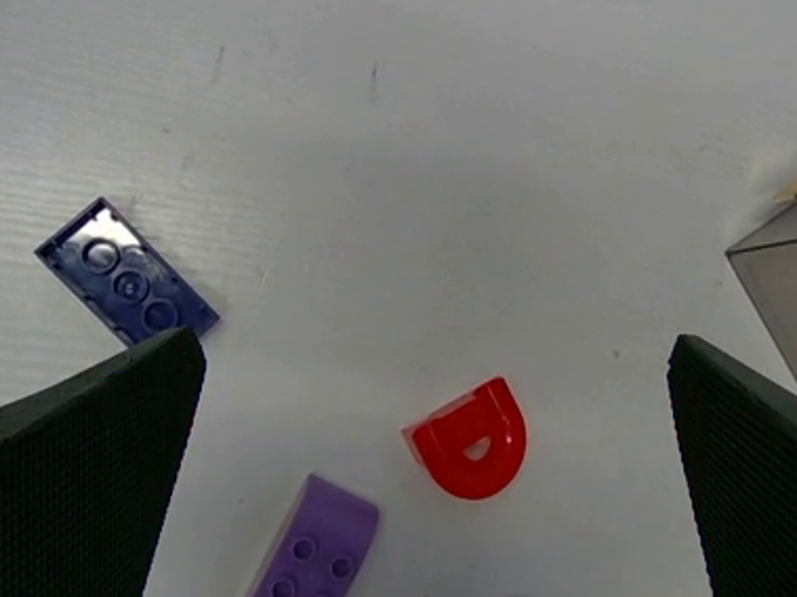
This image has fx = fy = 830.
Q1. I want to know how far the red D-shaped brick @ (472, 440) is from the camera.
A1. 32.9 centimeters.

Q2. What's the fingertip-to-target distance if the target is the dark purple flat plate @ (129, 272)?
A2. The fingertips are 19.6 centimeters from the dark purple flat plate @ (129, 272).

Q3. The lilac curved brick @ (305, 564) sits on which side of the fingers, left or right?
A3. The lilac curved brick @ (305, 564)? left.

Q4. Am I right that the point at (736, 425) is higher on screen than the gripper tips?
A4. No.

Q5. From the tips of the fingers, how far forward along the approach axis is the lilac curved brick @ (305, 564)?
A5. 2.1 centimeters.

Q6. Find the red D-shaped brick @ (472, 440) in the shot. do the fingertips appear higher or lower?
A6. In the shot, the fingertips appear higher than the red D-shaped brick @ (472, 440).

